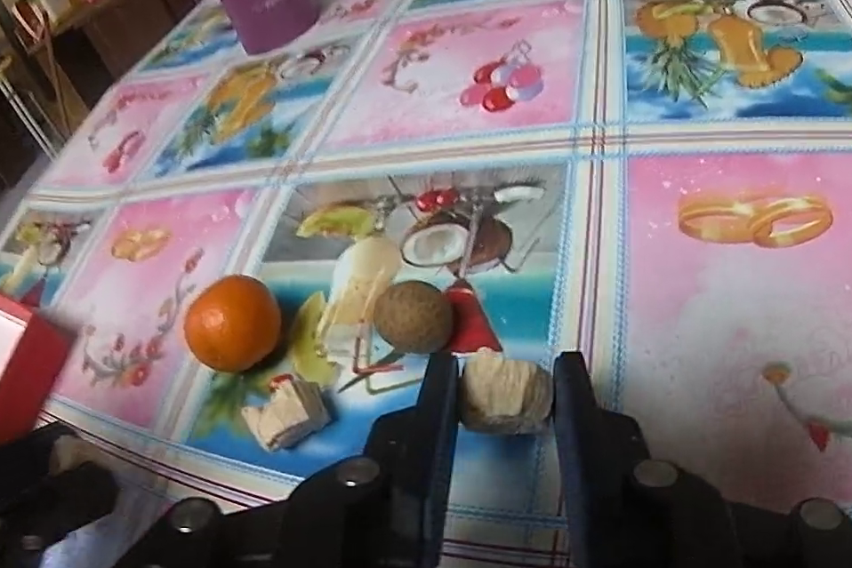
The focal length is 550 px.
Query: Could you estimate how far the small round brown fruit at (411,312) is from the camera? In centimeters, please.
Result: 15.6 cm
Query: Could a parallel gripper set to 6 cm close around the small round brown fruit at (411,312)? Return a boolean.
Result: true
